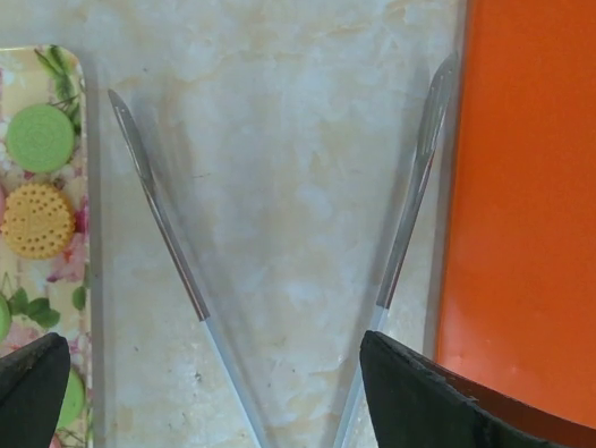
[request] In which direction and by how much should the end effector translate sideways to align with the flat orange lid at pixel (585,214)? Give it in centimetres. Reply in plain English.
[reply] The TCP must translate sideways to align with the flat orange lid at pixel (585,214), by 21.8 centimetres right.
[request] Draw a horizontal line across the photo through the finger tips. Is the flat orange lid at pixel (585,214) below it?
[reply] No.
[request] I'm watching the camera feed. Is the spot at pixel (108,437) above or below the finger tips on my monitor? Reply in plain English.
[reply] The spot at pixel (108,437) appears below the finger tips in the 2D image.
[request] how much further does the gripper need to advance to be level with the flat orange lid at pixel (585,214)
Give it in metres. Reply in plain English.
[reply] In the gripper's forward direction, the gap from the tips to the flat orange lid at pixel (585,214) measures 0.133 metres.
